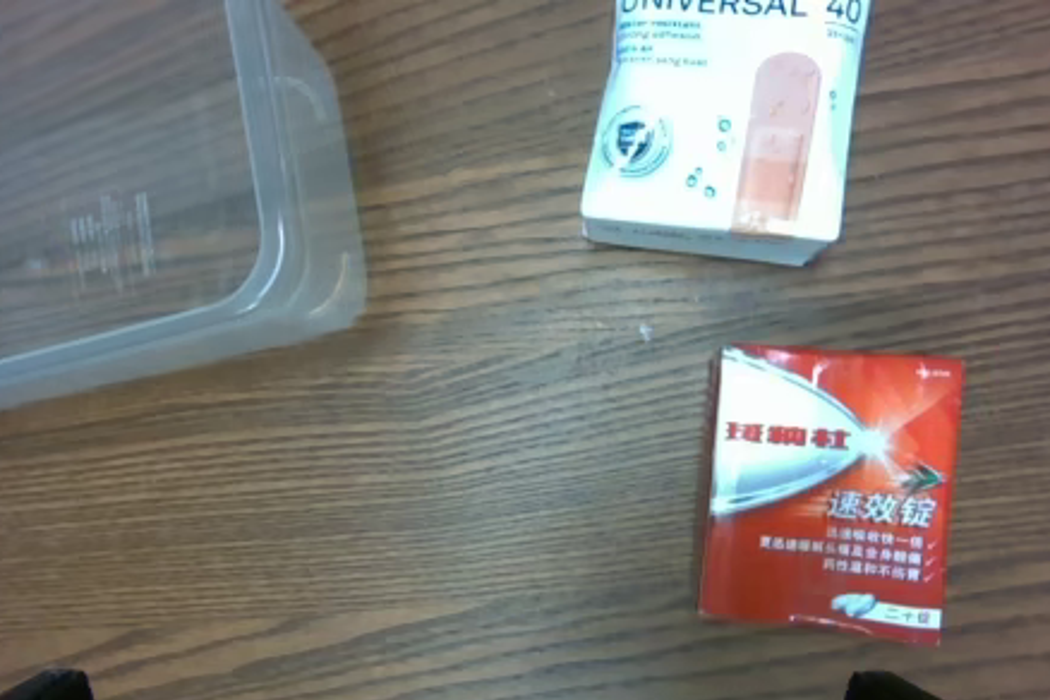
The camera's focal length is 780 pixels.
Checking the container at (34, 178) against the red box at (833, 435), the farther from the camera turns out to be the container.
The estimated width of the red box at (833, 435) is 6.9 cm.
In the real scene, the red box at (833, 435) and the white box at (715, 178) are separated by 8.6 cm, point to point.
